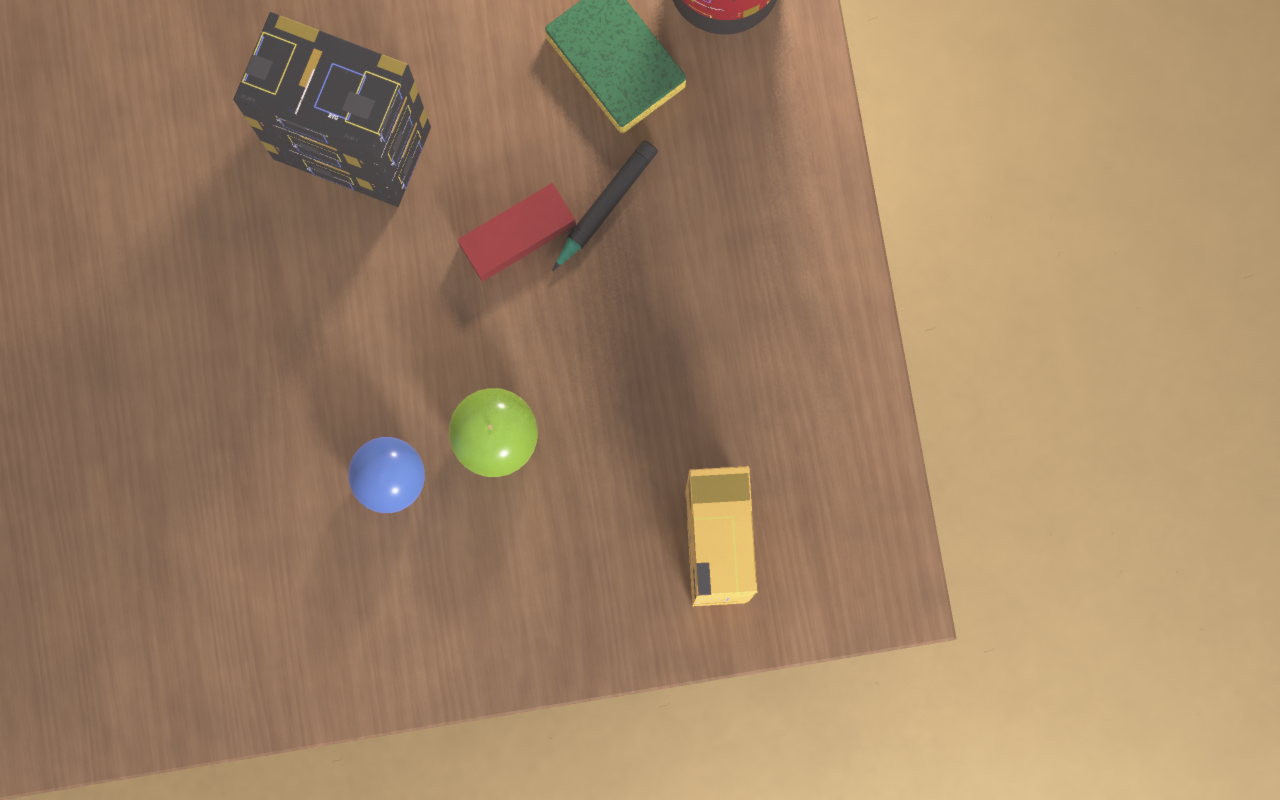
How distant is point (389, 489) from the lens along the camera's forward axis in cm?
178.3

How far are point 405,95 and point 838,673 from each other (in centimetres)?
105.4

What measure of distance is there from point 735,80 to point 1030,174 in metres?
0.835

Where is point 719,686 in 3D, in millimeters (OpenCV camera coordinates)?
(84, 303, 2565)

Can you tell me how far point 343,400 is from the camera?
184.5 cm

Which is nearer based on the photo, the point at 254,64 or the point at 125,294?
the point at 254,64

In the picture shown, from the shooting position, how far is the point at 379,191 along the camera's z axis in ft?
5.987

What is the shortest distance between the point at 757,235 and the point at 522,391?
0.216 metres

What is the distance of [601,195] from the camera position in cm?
185.2

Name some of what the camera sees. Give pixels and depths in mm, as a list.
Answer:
- ball (386, 475): 1781 mm
- sponge (616, 59): 1851 mm

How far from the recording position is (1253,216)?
2.628 meters

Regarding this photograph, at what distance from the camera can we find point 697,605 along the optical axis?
5.954 ft

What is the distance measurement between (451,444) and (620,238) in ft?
0.685

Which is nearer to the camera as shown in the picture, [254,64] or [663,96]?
[254,64]

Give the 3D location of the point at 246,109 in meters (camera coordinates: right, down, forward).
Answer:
(-0.276, -0.204, 1.703)

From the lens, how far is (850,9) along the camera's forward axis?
2.658 m

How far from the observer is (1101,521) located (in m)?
2.586

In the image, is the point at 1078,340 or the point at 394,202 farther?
the point at 1078,340
